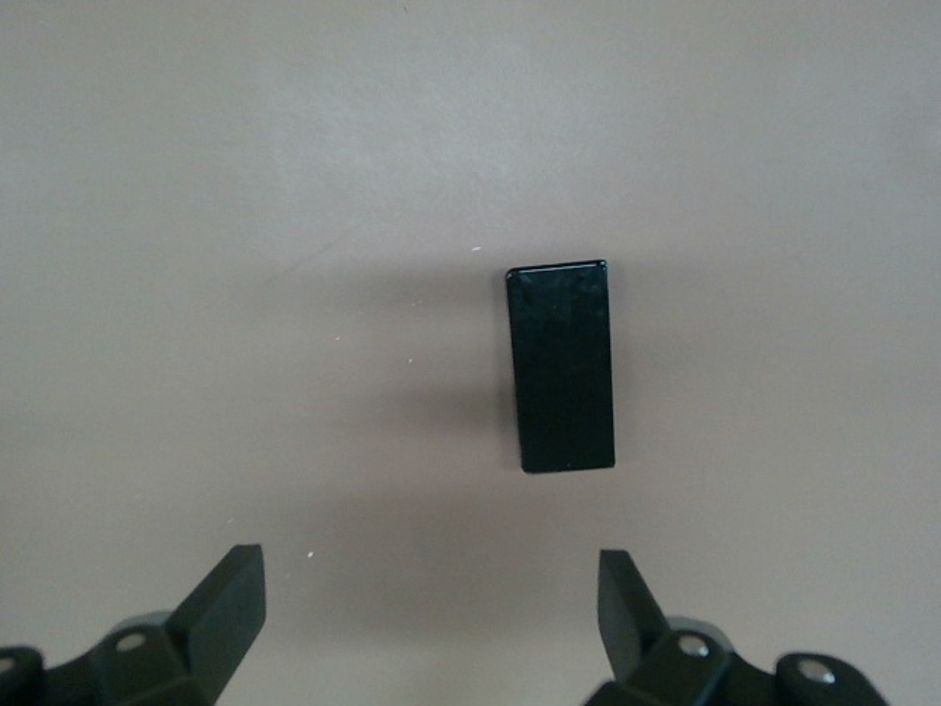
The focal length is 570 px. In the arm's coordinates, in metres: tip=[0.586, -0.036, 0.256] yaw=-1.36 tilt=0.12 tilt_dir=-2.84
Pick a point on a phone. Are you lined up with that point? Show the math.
Phone: pixel (560, 316)
Where the gripper would land: (452, 353)
Gap right in the picture ≈ 0.078 m
Gap up in the picture ≈ 0.028 m
Picture right, in the arm's axes = (cos(yaw), sin(yaw)) = (cos(-1.36), sin(-1.36)) = (0.209, -0.978)
Picture up, in the arm's axes = (-sin(yaw), cos(yaw)) = (0.978, 0.209)
Move = gap right * picture right + gap up * picture up = 0.078 * (0.209, -0.978) + 0.028 * (0.978, 0.209) = (0.044, -0.070) m
Goal = tip + move = (0.586, -0.036) + (0.044, -0.070) = (0.630, -0.106) m
Distance to move = sqrt(0.044^2 + (-0.070)^2) = 0.083 m
Lined up (within 0.02 m)? 0.083 >= 0.02, so no
